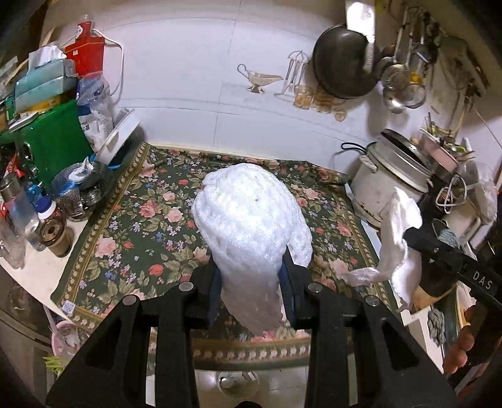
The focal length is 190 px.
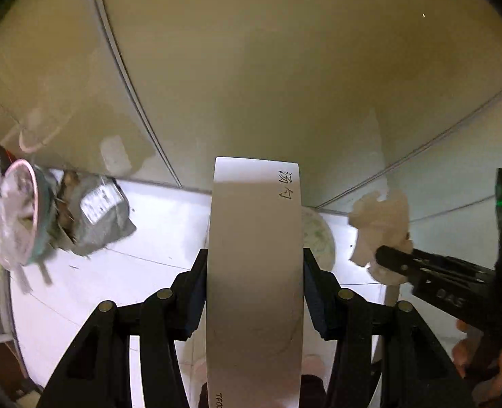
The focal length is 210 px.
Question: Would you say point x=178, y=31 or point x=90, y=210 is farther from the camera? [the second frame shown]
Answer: It would be point x=90, y=210.

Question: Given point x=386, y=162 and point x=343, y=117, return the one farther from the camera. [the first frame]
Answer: Looks like point x=343, y=117.

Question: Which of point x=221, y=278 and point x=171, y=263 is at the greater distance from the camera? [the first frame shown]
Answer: The more distant is point x=171, y=263.

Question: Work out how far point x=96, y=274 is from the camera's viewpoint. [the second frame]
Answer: It's roughly 459 mm from the lens.

